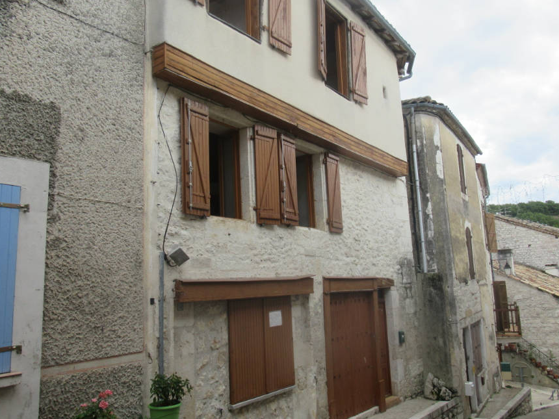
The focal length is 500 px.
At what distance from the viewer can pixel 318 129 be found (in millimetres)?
7735

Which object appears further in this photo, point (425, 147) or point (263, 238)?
point (425, 147)

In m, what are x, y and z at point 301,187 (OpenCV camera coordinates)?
(0.37, -0.38, 8.43)

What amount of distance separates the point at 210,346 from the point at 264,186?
2.22 m

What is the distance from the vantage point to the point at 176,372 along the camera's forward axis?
5.20m

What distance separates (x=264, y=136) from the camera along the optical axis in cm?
684

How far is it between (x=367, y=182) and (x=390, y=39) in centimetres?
349

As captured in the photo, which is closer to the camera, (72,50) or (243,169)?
(72,50)

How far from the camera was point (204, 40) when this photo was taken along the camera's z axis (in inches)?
236

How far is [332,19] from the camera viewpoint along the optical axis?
909 cm

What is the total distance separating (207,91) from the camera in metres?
5.94

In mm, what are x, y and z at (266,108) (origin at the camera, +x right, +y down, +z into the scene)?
(-178, -1360, 6708)

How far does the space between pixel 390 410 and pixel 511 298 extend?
15849 mm

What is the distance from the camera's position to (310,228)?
756cm

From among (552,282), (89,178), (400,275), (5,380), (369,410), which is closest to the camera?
(5,380)

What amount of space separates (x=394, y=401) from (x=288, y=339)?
3.38 metres

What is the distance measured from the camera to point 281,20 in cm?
727

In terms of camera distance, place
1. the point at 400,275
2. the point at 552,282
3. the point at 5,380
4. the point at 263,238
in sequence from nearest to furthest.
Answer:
the point at 5,380 < the point at 263,238 < the point at 400,275 < the point at 552,282

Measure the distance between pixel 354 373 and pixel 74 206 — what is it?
5.40 meters

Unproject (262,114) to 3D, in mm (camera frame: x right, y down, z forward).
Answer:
(-220, -1282, 6667)

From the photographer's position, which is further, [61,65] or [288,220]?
[288,220]

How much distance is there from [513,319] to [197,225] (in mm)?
18942

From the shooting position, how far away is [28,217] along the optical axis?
423 cm
